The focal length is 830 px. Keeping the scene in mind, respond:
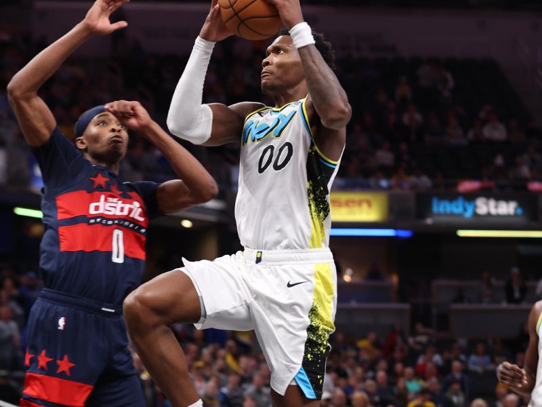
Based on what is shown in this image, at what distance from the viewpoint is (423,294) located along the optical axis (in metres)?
19.4

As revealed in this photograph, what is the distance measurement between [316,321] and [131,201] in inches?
45.3

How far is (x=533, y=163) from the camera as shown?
21.4 m

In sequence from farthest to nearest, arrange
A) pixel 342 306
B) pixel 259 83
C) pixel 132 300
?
pixel 259 83 > pixel 342 306 > pixel 132 300

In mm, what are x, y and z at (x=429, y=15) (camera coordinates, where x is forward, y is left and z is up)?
(26734, -5073, 6029)

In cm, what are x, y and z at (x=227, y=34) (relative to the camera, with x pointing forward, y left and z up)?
(446, 23, 90)

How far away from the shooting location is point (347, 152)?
838 inches

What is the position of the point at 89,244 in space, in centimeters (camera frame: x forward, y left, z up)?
(411, 90, -20)

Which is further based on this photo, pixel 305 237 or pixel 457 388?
pixel 457 388

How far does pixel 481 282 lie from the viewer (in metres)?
20.5

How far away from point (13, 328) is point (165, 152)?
732 centimetres

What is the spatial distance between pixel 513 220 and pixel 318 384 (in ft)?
57.3

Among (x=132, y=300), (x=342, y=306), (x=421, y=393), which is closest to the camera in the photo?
(x=132, y=300)

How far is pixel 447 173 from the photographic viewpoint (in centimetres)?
2169

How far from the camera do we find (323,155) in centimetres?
411

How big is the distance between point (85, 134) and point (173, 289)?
3.65ft

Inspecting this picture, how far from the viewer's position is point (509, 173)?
21.2 metres

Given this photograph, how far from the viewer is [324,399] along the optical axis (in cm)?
1130

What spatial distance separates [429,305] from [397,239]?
5644mm

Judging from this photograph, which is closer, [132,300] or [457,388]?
[132,300]

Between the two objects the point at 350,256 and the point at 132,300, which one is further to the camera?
the point at 350,256

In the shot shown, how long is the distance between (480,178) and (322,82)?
18147mm

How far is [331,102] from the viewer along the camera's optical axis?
3.80 m
